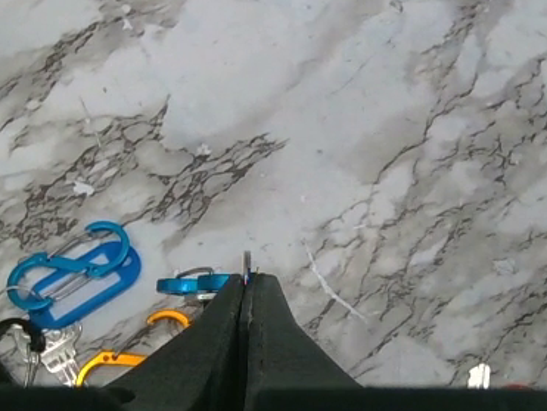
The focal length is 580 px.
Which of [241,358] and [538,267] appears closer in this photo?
[241,358]

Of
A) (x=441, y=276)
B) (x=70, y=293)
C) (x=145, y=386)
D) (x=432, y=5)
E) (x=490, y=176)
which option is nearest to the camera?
(x=145, y=386)

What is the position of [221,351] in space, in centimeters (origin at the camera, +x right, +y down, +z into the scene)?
(-0.8, 2.3, 9.2)

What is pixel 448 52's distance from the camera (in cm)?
29.9

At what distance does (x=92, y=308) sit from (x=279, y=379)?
0.562 feet

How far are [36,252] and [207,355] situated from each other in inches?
6.88

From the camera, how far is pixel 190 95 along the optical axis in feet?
0.90

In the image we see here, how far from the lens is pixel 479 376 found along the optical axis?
24.5 cm

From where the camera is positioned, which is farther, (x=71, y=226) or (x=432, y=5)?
(x=432, y=5)

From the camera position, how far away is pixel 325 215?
261 millimetres

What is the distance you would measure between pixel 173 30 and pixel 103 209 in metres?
0.10

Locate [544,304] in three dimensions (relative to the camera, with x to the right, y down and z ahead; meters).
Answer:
(0.123, 0.045, 0.260)

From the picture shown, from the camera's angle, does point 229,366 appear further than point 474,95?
No

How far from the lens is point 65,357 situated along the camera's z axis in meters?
0.23

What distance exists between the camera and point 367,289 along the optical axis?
0.827 feet

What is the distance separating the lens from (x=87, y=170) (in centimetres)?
25.5

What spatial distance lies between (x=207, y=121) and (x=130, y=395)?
0.683 ft

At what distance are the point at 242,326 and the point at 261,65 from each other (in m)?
0.20

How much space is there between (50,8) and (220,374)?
0.25 metres

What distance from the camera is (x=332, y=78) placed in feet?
0.94

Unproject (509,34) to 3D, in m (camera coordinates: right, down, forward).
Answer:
(0.126, -0.091, 0.308)

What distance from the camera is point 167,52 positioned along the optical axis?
10.98 inches

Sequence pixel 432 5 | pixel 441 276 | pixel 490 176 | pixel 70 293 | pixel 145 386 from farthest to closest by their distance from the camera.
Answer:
pixel 432 5 > pixel 490 176 > pixel 441 276 > pixel 70 293 > pixel 145 386
